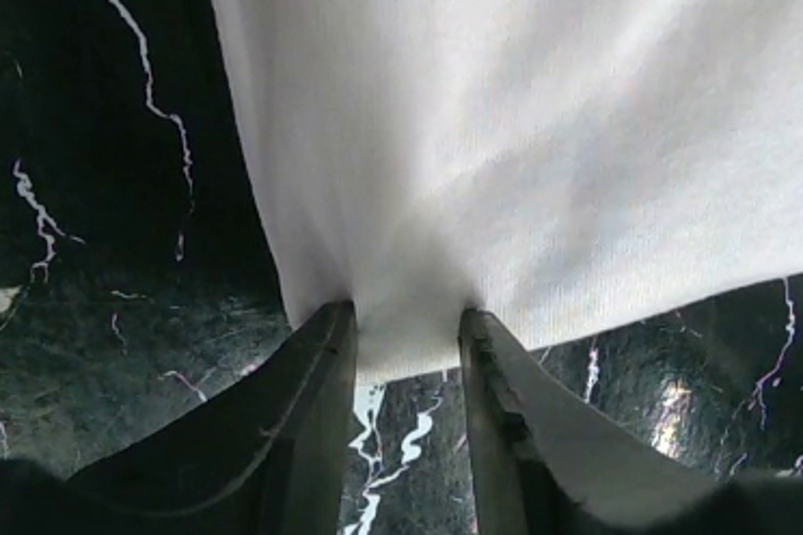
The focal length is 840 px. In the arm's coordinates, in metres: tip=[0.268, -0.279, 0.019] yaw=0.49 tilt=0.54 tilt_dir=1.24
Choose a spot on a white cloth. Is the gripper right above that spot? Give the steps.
White cloth: pixel (633, 7)
Where the gripper would land: (402, 334)
Error right in the image ≈ 0.034 m
Error up in the image ≈ 0.058 m
Image right, in the arm's axes = (cos(yaw), sin(yaw)) = (cos(0.49), sin(0.49)) = (0.882, 0.471)
Image up, in the arm's axes = (-sin(yaw), cos(yaw)) = (-0.471, 0.882)
Move = error right × image right + error up × image up = 0.034 × (0.882, 0.471) + 0.058 × (-0.471, 0.882) = (0.003, 0.067) m
New position = tip + move = (0.268, -0.279) + (0.003, 0.067) = (0.271, -0.212) m
Length of the move = √(0.003² + 0.067²) = 0.067 m
Lined up (within 0.02 m)? 0.067 ≥ 0.02, so no
